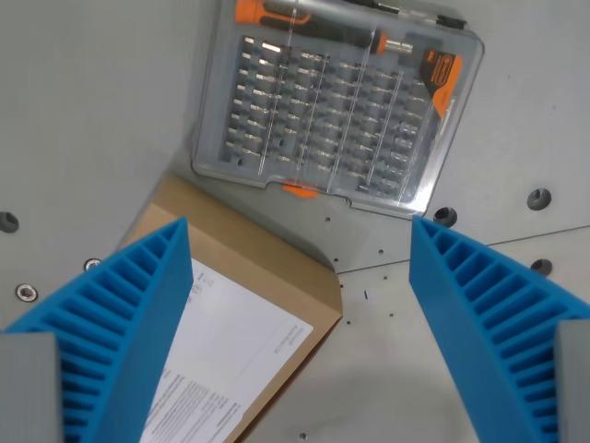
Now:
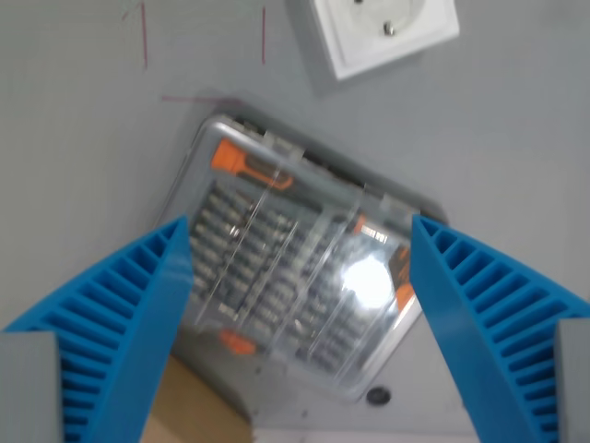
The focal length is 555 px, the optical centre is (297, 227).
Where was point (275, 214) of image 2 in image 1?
[303, 55]
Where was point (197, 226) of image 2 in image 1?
[239, 85]
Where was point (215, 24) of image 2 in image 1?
out of view
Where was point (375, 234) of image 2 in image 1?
[400, 46]
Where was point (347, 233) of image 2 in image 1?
[372, 54]
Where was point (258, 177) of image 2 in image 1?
[279, 19]
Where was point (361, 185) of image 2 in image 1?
[376, 5]
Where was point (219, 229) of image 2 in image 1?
[258, 83]
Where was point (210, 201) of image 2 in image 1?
[244, 58]
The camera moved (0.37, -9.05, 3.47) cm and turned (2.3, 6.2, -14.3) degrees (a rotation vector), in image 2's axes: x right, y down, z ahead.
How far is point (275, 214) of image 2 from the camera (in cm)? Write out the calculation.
Match in image 1: (303, 55)
Lens distortion: small
Without the rotation = (303, 55) rotated by (-2.3, -6.2, 14.3) degrees = (283, 78)
Disparity in y = 78 - 214 = -136 px
Pixels from centre = 78 - 227 = -149 px
Depth = (focal length × move down - pixels from centre × move ahead) / disparity = (555 × (-9.05) - (-149) × 3.47) / (-136) = (-5022.75 - (-517.03)) / (-136) = -4505.72 / (-136) = 33.1 cm
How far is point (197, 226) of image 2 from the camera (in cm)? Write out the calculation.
Match in image 1: (239, 85)
Lens distortion: small
Without the rotation = (239, 85) rotated by (-2.3, -6.2, 14.3) degrees = (213, 89)
Disparity in y = 89 - 226 = -137 px
Pixels from centre = 89 - 227 = -138 px
Depth = (focal length × move down - pixels from centre × move ahead) / disparity = (555 × (-9.05) - (-138) × 3.47) / (-137) = (-5022.75 - (-478.86)) / (-137) = -4543.89 / (-137) = 33.2 cm
